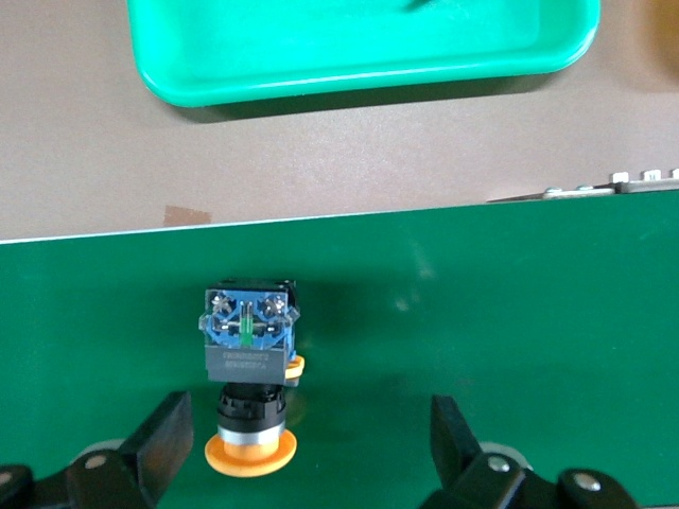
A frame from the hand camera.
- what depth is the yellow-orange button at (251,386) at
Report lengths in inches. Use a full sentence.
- From where the picture was taken, the yellow-orange button at (251,386) is about 6.3 in away.
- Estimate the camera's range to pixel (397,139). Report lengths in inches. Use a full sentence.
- Relative to the camera, pixel (397,139) sits at a depth of 9.8 in.
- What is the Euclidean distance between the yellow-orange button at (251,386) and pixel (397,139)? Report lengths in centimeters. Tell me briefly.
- Straight-line distance, the yellow-orange button at (251,386) to pixel (397,139): 16.6 cm.
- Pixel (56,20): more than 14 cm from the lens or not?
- yes
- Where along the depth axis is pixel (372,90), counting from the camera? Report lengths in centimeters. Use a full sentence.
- Pixel (372,90) sits 24.6 cm from the camera.
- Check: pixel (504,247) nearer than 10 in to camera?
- yes
